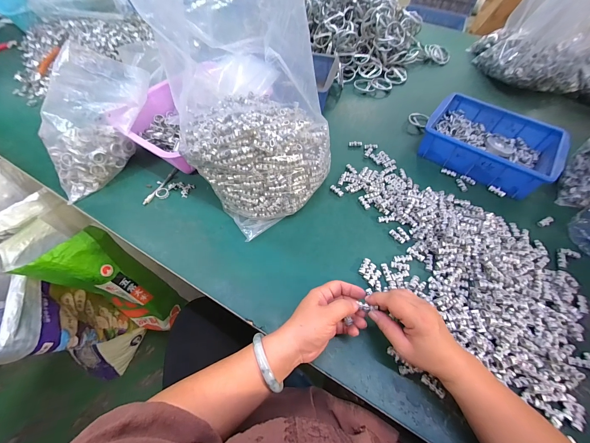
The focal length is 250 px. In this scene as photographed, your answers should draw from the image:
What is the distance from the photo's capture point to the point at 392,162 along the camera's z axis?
0.548 meters

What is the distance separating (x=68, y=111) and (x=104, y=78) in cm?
9.2

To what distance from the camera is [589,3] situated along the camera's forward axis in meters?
0.529

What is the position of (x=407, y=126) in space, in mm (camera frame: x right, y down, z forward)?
(279, -236, 623)

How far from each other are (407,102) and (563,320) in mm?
567

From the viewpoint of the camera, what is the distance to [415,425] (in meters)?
0.311

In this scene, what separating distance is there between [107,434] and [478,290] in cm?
47.8

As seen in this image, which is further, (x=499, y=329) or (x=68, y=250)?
(x=68, y=250)

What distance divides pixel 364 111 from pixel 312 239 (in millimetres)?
416

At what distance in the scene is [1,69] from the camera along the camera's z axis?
0.710 metres

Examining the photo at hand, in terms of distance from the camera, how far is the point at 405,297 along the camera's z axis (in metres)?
0.314

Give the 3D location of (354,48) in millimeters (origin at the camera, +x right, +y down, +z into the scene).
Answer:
(176, -508, 740)

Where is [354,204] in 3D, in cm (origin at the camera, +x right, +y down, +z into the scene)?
(11.8, -3.3, 49.5)

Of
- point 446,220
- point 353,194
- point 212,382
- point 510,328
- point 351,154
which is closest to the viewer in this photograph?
point 212,382

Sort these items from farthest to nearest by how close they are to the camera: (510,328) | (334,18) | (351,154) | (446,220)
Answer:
(334,18) → (351,154) → (446,220) → (510,328)

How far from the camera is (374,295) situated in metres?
0.325

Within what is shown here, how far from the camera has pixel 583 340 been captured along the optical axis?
356 millimetres

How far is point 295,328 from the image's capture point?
297mm

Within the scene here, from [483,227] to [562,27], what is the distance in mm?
552

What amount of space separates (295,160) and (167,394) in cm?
33.8

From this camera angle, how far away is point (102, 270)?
594mm

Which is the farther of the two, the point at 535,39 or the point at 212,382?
the point at 535,39
